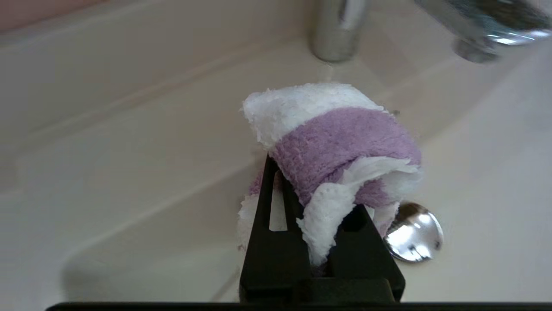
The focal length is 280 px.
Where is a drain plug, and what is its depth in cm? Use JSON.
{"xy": [414, 233], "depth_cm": 30.9}
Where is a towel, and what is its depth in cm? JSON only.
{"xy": [336, 142], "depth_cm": 8.6}
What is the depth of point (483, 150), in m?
0.351
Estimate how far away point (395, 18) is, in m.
0.330
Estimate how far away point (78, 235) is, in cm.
22.7
